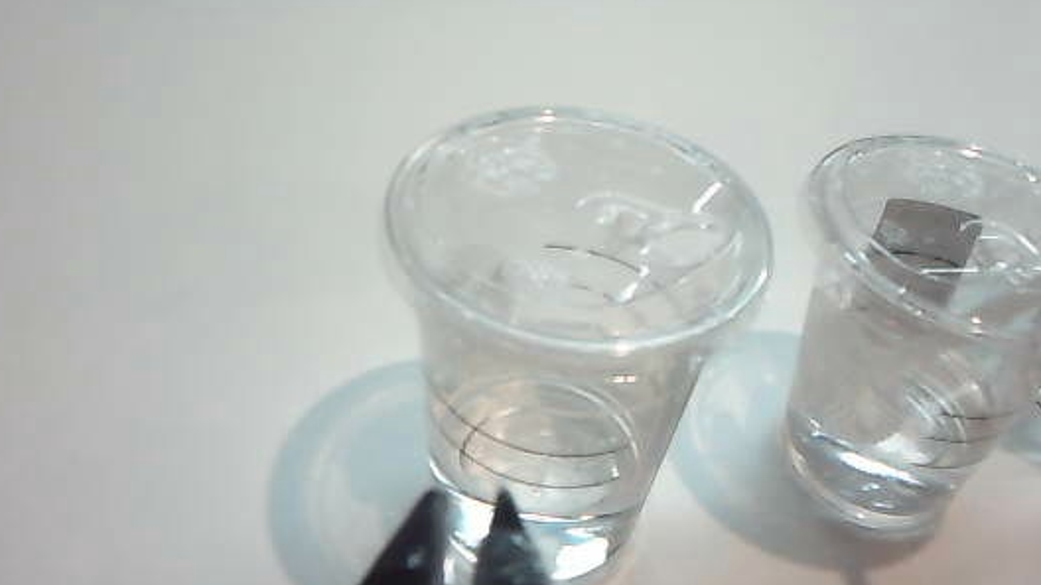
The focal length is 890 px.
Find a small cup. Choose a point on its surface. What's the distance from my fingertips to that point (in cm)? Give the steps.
Where the fingertips would meet: at (469, 525), depth ≈ 9.5 cm
Small cup: at (909, 383), depth ≈ 25.8 cm
Ahead = object depth − fingertip depth = 25.8 − 9.5 = 16.3 cm
Right of the fingertips ≈ 11.1 cm
Down from the fingertips ≈ 2.4 cm
Straight-line distance = √(ahead² + right² + down²) = √(16.3² + 11.1² + 2.4²) = 19.9 cm
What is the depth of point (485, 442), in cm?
22.8
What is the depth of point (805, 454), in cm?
30.5
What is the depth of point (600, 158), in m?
0.24
